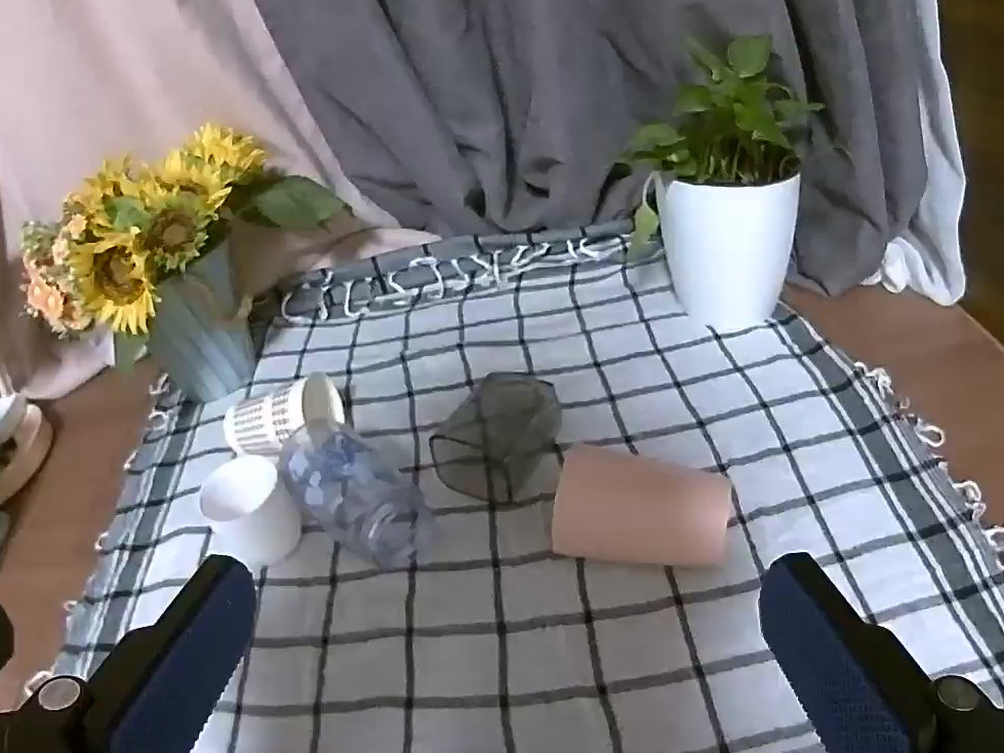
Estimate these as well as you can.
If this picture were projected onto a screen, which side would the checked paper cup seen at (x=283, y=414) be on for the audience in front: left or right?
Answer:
Left.
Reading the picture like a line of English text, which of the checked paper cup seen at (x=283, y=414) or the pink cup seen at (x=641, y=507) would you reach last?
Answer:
The pink cup.
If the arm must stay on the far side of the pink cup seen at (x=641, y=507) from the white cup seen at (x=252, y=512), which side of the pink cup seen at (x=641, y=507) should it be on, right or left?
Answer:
Right.
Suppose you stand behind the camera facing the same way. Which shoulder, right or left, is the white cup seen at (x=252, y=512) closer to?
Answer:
Left.
